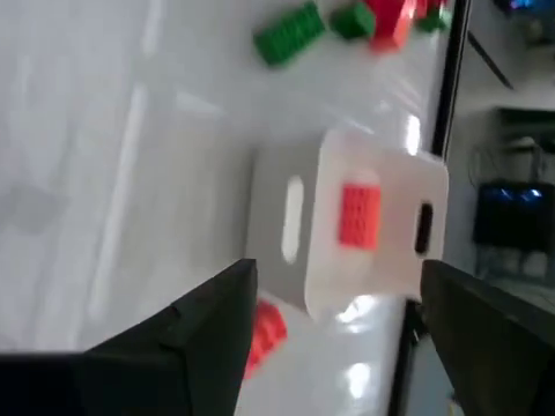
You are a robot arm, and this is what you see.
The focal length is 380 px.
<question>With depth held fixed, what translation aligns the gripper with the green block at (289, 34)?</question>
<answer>I'd say 25 millimeters to the left and 82 millimeters up.</answer>
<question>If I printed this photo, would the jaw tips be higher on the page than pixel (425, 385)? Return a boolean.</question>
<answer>True.</answer>
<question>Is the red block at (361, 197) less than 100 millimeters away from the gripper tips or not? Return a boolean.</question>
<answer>False</answer>
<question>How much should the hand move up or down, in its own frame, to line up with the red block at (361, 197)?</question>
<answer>The gripper's vertical error to the red block at (361, 197), expressed in its own frame, is 66 millimeters down.</answer>
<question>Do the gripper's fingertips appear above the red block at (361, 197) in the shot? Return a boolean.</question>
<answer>False.</answer>
